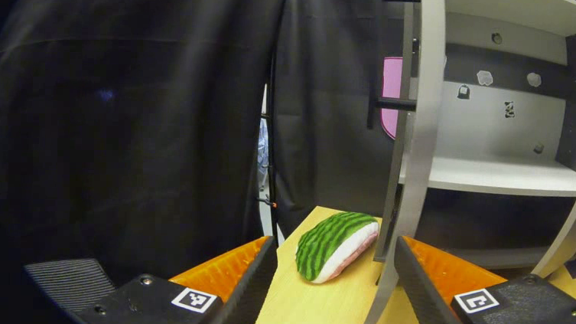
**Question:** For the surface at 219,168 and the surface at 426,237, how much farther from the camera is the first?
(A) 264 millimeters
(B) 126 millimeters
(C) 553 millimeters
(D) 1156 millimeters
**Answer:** (A)

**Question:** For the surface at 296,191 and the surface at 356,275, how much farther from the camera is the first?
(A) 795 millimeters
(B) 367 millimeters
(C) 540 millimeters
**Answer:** (B)

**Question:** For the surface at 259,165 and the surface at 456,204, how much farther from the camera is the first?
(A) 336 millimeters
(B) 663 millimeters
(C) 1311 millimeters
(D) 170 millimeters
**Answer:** (A)

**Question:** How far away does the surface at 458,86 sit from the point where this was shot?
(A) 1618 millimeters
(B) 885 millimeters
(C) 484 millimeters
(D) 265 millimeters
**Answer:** (C)

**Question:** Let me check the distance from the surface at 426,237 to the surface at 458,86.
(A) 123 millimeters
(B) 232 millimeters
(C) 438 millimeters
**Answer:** (C)

